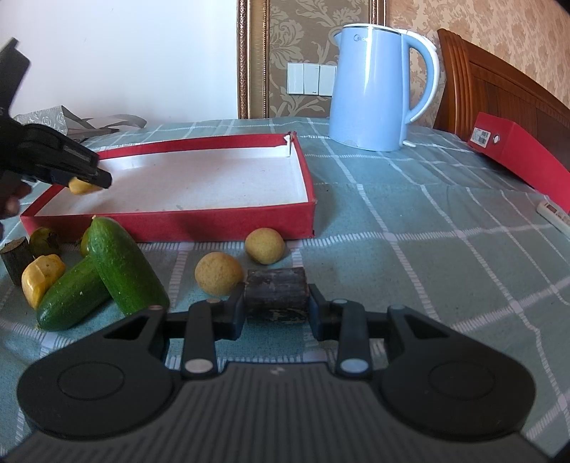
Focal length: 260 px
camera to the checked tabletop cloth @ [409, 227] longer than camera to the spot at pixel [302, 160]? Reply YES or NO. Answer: NO
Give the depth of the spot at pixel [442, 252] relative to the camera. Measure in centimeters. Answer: Approximately 21.2 centimeters.
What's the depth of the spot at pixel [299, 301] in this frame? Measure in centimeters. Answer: The spot at pixel [299, 301] sits about 12.3 centimeters away.
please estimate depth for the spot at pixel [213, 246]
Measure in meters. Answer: 0.216 meters.
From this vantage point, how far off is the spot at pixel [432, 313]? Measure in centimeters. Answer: About 15.8 centimeters from the camera.
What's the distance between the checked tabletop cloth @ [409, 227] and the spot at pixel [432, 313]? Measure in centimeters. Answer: It's about 10.8 centimeters.
